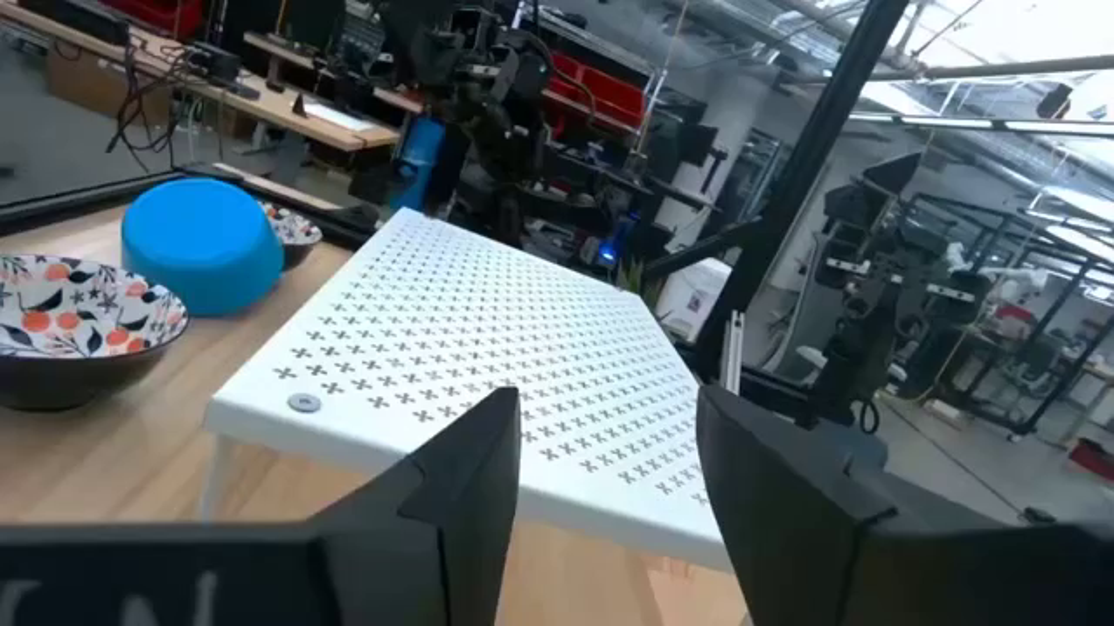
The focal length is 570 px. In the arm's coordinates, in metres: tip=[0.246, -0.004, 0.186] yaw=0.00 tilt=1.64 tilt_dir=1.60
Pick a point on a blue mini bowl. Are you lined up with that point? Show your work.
Blue mini bowl: pixel (202, 244)
Going straight down, the gripper lands: below the picture
Gap right in the picture ≈ -0.263 m
Gap up in the picture ≈ 0.330 m
Picture right, in the arm's axes = (cos(yaw), sin(yaw)) = (cos(0.00), sin(0.00)) = (1.000, 0.000)
Picture up, in the arm's axes = (-sin(yaw), cos(yaw)) = (0.000, 1.000)
Move = gap right × picture right + gap up × picture up = -0.263 × (1.000, 0.000) + 0.330 × (0.000, 1.000) = (-0.263, 0.330) m
Goal = tip + move = (0.246, -0.004) + (-0.263, 0.330) = (-0.017, 0.326) m
Distance to move = √((-0.263)² + 0.330²) = 0.422 m
Lined up (within 0.02 m)? 0.422 ≥ 0.02, so no
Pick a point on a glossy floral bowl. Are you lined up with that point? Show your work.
Glossy floral bowl: pixel (91, 322)
Going straight down, the gripper lands: below the picture
Gap right in the picture ≈ -0.260 m
Gap up in the picture ≈ 0.227 m
Picture right, in the arm's axes = (cos(yaw), sin(yaw)) = (cos(0.00), sin(0.00)) = (1.000, 0.000)
Picture up, in the arm's axes = (-sin(yaw), cos(yaw)) = (0.000, 1.000)
Move = gap right × picture right + gap up × picture up = -0.260 × (1.000, 0.000) + 0.227 × (0.000, 1.000) = (-0.260, 0.227) m
Goal = tip + move = (0.246, -0.004) + (-0.260, 0.227) = (-0.014, 0.223) m
Distance to move = √((-0.260)² + 0.227²) = 0.345 m
Lined up (within 0.02 m)? 0.345 ≥ 0.02, so no
